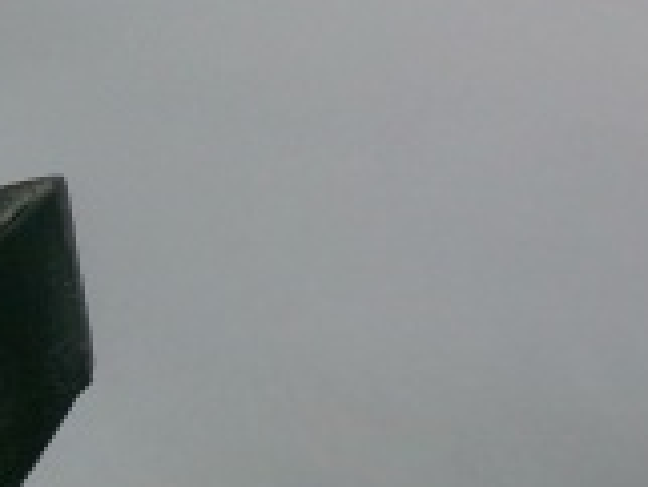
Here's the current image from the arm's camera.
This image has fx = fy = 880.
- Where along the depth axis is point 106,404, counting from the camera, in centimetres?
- About 21.2 centimetres.
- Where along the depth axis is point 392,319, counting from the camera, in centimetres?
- About 22.3 centimetres.
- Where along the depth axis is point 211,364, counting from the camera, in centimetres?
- About 21.8 centimetres.
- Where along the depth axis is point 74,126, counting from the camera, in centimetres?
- About 30.3 centimetres.
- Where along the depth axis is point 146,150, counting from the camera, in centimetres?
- About 28.9 centimetres.
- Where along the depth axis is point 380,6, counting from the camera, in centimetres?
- About 35.5 centimetres.
